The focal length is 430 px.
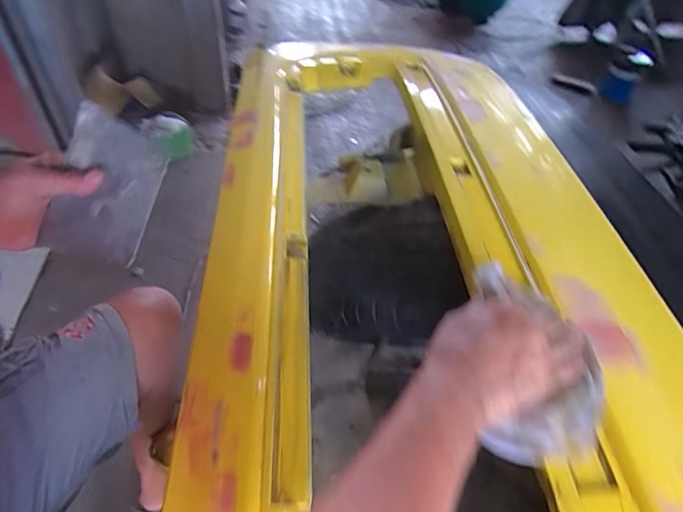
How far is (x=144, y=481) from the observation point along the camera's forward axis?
816 millimetres

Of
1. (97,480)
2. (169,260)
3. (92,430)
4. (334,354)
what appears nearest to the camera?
(92,430)

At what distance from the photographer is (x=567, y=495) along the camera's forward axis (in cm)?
32.3

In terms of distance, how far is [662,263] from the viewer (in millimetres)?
1513

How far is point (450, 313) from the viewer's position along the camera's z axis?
0.370 metres

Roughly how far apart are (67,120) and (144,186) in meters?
1.520

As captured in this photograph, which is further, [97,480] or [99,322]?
[97,480]

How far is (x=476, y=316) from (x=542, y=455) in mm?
117

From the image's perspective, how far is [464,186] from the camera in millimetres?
602

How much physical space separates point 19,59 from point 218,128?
0.789 metres

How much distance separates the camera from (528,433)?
1.122 feet

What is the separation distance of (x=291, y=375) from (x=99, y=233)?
23.2 centimetres

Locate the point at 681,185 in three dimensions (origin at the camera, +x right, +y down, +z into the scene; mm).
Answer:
(1181, -245, 1501)

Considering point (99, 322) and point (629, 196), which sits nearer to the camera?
point (99, 322)

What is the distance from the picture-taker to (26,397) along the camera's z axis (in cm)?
48.4

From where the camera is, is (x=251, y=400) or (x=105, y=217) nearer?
(x=251, y=400)

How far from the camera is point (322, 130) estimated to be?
198.6cm

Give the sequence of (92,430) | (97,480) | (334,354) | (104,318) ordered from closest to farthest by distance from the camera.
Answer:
(92,430) → (104,318) → (97,480) → (334,354)

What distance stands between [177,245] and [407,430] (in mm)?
1265

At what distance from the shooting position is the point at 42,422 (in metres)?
0.480

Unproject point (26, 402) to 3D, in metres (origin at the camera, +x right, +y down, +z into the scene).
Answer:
(-0.352, 0.164, 0.482)

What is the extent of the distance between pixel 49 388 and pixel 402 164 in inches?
21.06

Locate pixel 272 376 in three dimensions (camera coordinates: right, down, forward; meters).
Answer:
(-0.058, 0.102, 0.365)
